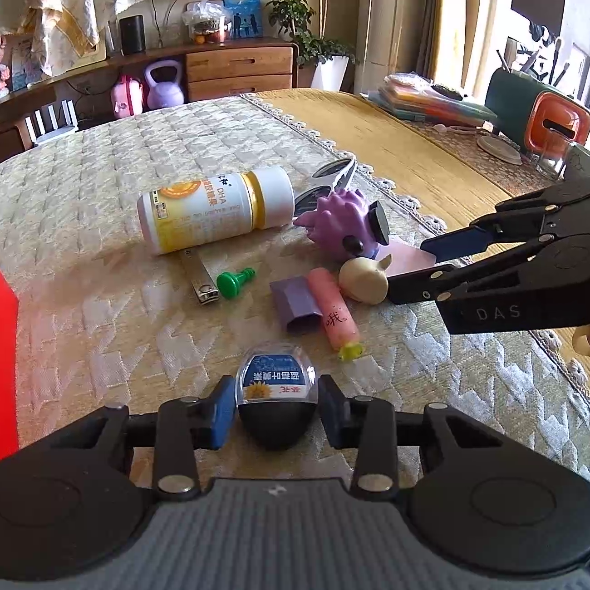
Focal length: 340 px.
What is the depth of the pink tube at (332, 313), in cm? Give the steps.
Physical span ~ 1.5 cm
Opposite edges: (322, 318), (347, 308)
Span in pixels = sqrt((347 - 322)**2 + (318 - 308)**2) = 27 px
Distance from the camera = focal length * physical span / span in pixels = 340 * 1.5 / 27 = 18.9 cm
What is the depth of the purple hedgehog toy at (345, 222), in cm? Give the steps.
Physical span ~ 5.0 cm
Opposite edges: (319, 197), (377, 251)
Span in pixels = sqrt((377 - 319)**2 + (251 - 197)**2) = 79 px
Distance from the camera = focal length * physical span / span in pixels = 340 * 5.0 / 79 = 21.5 cm
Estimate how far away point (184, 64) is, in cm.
119.9
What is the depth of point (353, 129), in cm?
41.2
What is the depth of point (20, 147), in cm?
114.1
